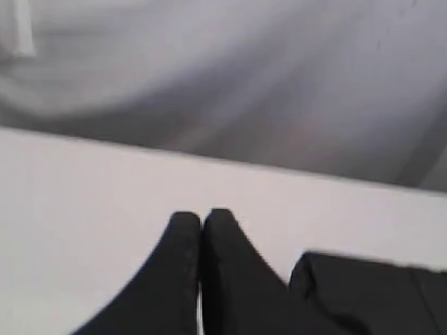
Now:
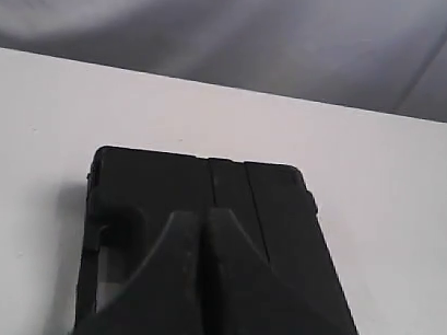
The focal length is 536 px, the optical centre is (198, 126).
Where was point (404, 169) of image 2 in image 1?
[428, 254]
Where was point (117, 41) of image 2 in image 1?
[135, 121]
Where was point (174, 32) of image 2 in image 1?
[191, 112]
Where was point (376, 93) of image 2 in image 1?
[396, 169]
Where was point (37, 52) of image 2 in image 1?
[58, 133]
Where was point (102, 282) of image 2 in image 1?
out of view
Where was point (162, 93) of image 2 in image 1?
[178, 178]
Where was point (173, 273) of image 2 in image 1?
on the gripper
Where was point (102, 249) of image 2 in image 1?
out of view
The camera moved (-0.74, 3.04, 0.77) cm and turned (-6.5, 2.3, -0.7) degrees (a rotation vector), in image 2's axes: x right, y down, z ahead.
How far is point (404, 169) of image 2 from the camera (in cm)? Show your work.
Match in image 1: (428, 254)
Lens distortion: small
With the camera's turn undone = (428, 254) rotated by (6.5, -2.3, 0.7) degrees = (397, 192)
Shift in y = 192 - 169 = 23 px
Pixels from centre = 192 - 126 = 66 px
Depth = (focal length × move down - pixels from centre × move ahead) / shift = (536 × 3.04 - 66 × 0.77) / 23 = (1629.44 - 50.82) / 23 = 1578.62 / 23 = 68.6 cm
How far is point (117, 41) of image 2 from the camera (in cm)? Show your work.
Match in image 1: (135, 121)
Lens distortion: small
With the camera's turn undone = (135, 121) rotated by (6.5, -2.3, 0.7) degrees = (113, 59)
Shift in y = 59 - 41 = 18 px
Pixels from centre = 59 - 126 = -67 px
Depth = (focal length × move down - pixels from centre × move ahead) / shift = (536 × 3.04 - (-67) × 0.77) / 18 = (1629.44 - (-51.59)) / 18 = 1681.03 / 18 = 93.4 cm
